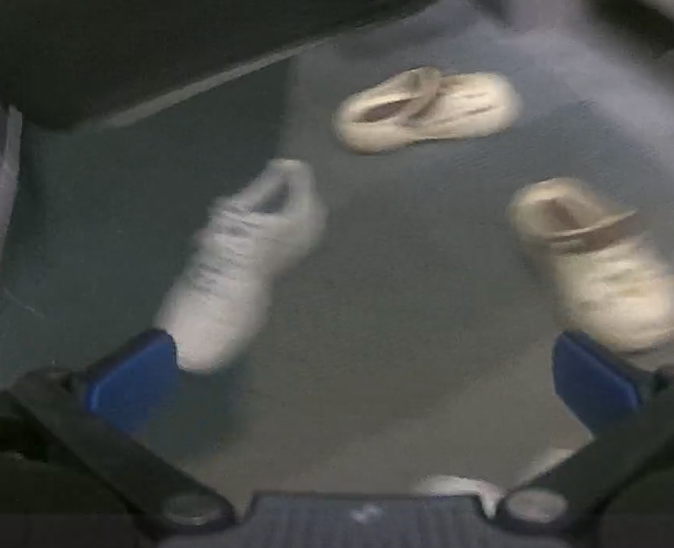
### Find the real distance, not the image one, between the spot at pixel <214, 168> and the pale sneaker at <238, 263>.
28.9 cm

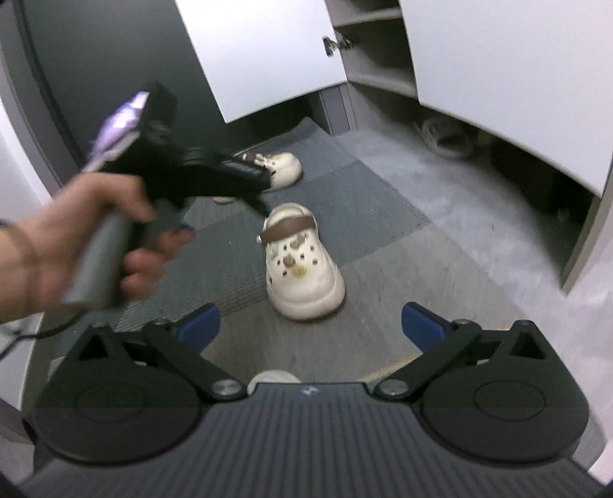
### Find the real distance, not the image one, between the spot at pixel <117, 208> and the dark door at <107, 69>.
97.7 cm

